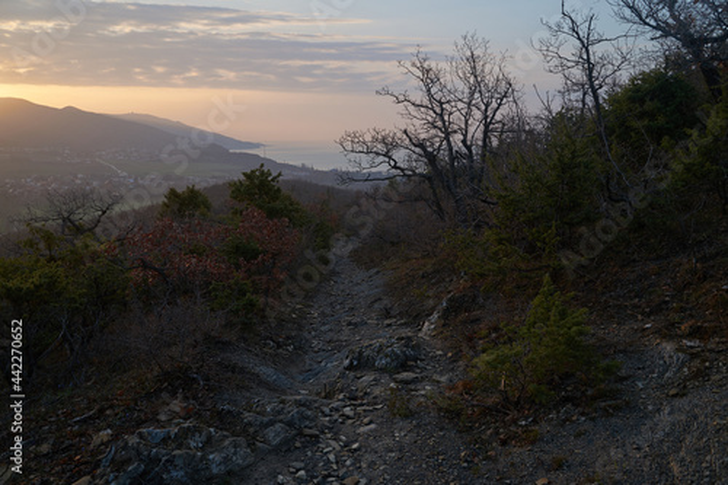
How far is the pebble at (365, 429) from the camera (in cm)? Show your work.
Edges: (357, 431), (377, 426)
Physical size ≈ 31.6 cm
Apparent size = √((377 − 357)² + (431 − 426)²) = 21 px
Focal length ≈ 430 px
Depth = focal length × physical size / apparent size = 430 × 31.6 / 21 = 647.0 cm
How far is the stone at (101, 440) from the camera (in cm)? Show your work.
Edges: (91, 442), (112, 433)
Physical size ≈ 30.7 cm
Apparent size = √((112 − 91)² + (442 − 433)²) = 23 px
Depth = focal length × physical size / apparent size = 430 × 30.7 / 23 = 574.0 cm
